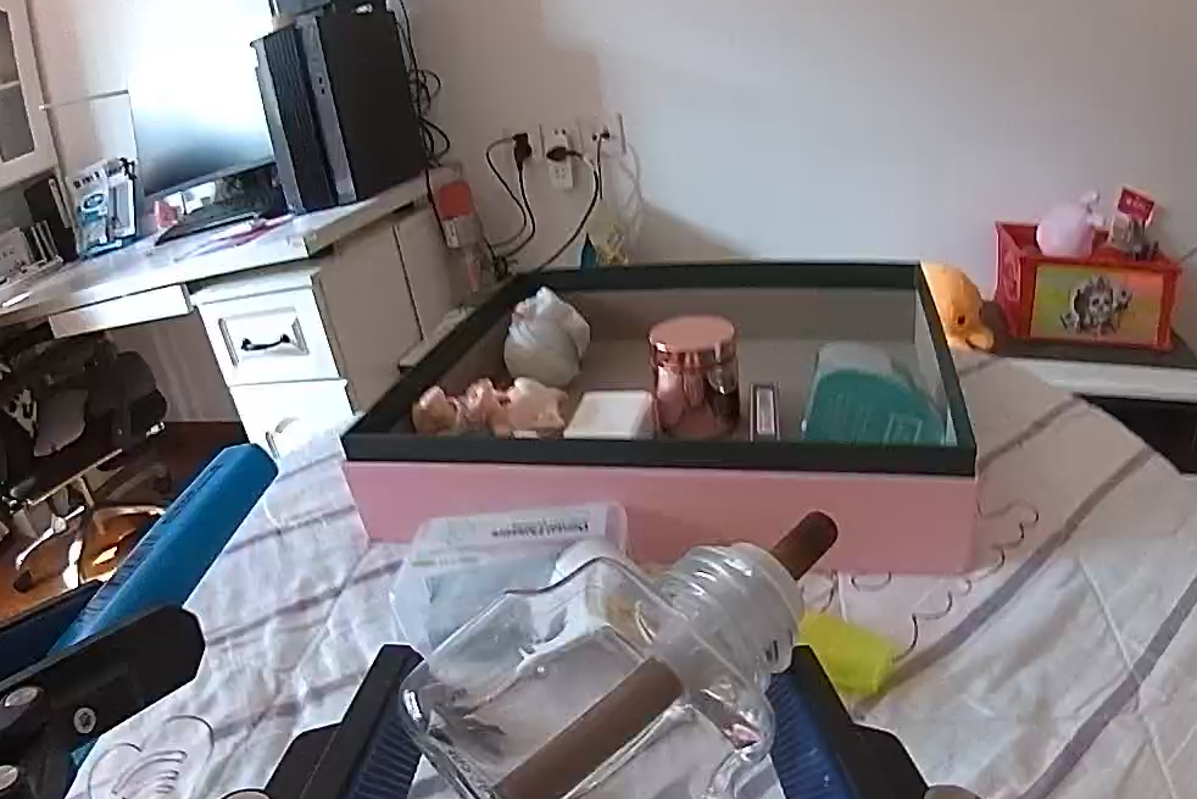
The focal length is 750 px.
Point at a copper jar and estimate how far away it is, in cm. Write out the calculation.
Pixel: (696, 353)
Edges: (653, 380), (739, 373)
Size in the image = √((739 - 653)² + (380 - 373)²) = 86 px
True size ≈ 4.4 cm
Distance from the camera = focal length × true size / size in the image = 750 × 4.4 / 86 = 38.4 cm
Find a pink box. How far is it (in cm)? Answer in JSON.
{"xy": [898, 501], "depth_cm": 26.4}
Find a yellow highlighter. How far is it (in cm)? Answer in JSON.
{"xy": [858, 655], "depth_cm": 23.2}
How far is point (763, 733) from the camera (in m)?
0.10
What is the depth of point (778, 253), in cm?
138.2
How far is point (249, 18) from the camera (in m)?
1.26
